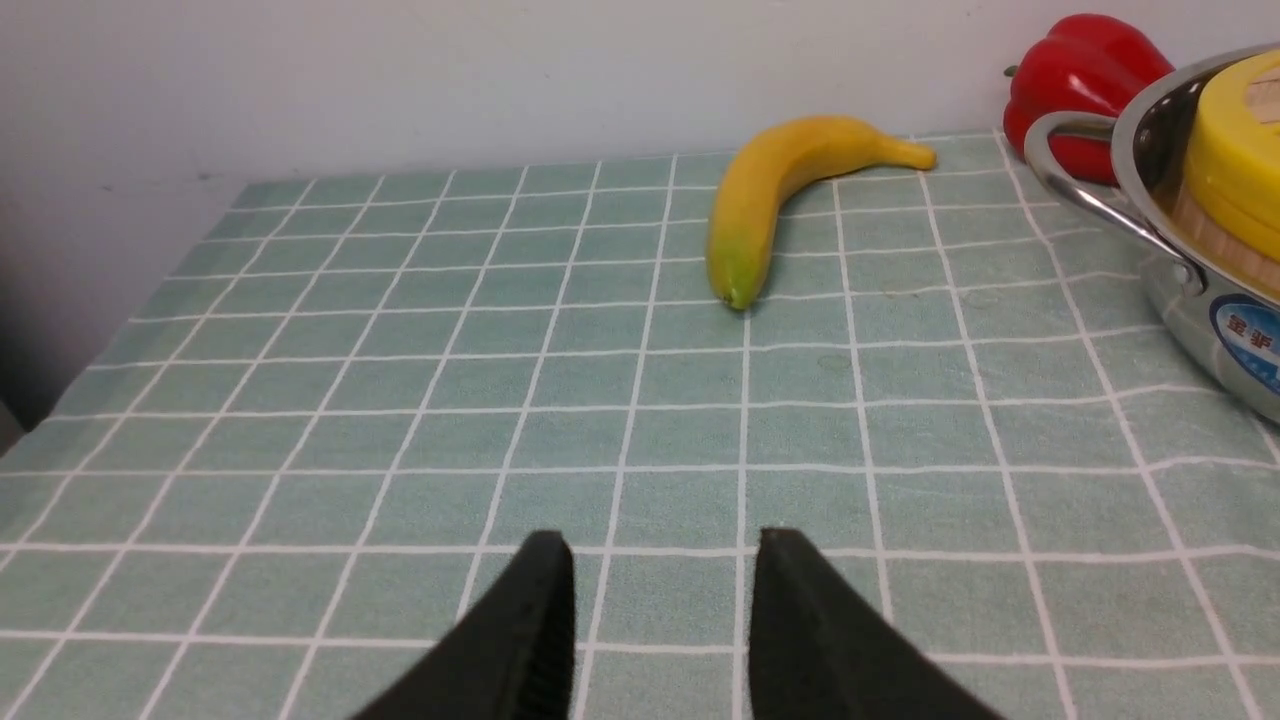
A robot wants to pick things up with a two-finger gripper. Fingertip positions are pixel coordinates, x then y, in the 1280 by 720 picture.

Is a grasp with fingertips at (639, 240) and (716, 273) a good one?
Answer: No

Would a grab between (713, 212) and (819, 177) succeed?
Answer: No

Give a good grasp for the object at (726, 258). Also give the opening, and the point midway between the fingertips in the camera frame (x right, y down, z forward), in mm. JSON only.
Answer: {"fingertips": [[708, 185], [826, 214]], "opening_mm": 73, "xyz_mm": [65, -91, 479]}

